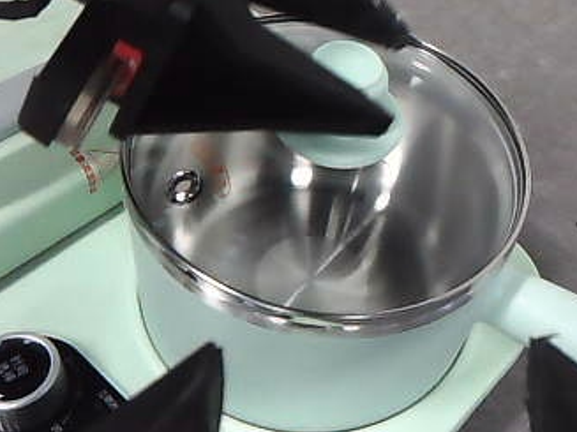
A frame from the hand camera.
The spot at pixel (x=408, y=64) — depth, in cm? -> 33.4cm
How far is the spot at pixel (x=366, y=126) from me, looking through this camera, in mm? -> 256mm
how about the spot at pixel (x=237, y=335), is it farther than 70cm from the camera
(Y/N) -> N
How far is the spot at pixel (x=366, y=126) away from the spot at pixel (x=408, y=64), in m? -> 0.090m
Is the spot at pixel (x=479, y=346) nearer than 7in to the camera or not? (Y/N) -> N
